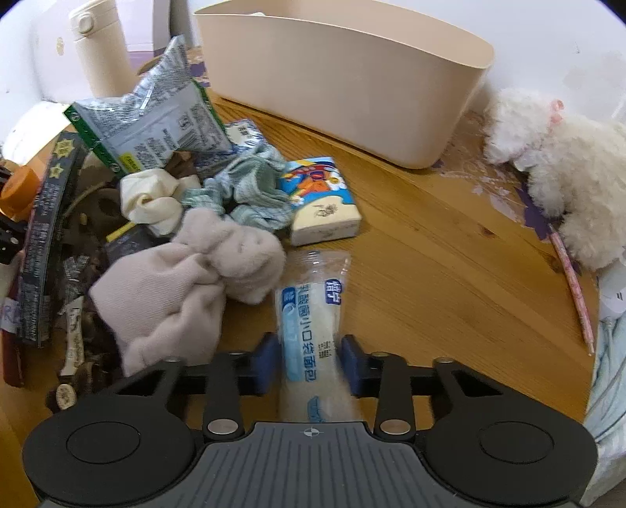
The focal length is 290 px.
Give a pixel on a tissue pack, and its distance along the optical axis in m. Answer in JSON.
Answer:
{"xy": [321, 203], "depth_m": 0.179}

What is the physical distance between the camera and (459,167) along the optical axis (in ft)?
0.761

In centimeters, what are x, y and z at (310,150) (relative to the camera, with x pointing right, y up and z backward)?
(0.1, 10.0, -22.4)

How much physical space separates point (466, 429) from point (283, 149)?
22.8 cm

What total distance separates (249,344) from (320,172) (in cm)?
12.2

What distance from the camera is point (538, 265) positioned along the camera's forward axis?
0.189 metres

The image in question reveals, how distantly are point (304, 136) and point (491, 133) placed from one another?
0.631 feet

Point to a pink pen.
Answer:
(571, 281)

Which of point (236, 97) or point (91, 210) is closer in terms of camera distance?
point (91, 210)

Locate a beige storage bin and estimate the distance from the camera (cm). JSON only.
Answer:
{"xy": [352, 90], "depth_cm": 17.7}

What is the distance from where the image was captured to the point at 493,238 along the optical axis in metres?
0.198

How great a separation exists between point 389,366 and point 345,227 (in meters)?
0.111

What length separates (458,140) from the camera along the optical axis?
0.827 ft

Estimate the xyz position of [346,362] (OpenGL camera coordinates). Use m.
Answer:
(0.014, -0.036, -0.109)

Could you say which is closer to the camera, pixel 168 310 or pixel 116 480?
pixel 116 480

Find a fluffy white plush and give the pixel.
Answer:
[556, 172]

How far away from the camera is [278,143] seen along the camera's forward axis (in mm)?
227

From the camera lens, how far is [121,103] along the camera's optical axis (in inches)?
4.74

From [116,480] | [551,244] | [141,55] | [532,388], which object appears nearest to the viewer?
[116,480]

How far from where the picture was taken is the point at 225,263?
127 mm

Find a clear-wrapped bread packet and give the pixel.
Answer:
[311, 324]

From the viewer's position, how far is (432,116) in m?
0.169
